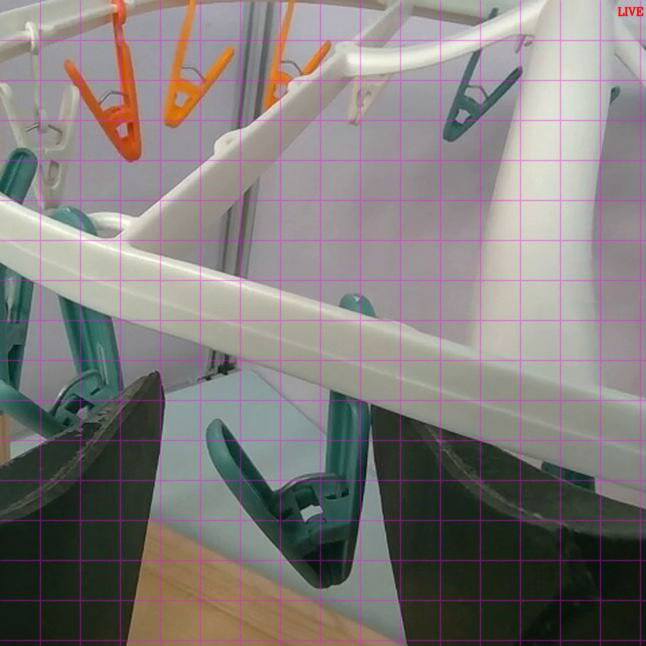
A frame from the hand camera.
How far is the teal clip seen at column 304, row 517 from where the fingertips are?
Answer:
33 mm, roughly.
